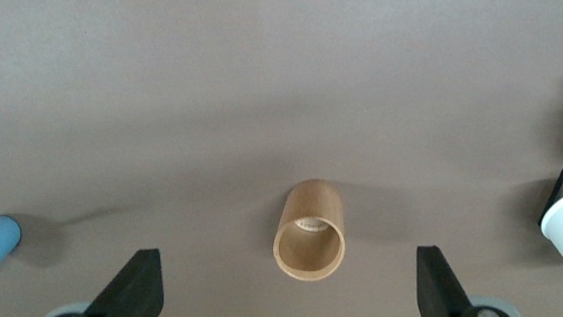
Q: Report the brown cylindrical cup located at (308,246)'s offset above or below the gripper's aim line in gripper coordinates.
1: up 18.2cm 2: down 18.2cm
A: 2
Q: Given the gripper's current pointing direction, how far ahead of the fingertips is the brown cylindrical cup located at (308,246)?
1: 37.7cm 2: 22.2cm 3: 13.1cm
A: 1
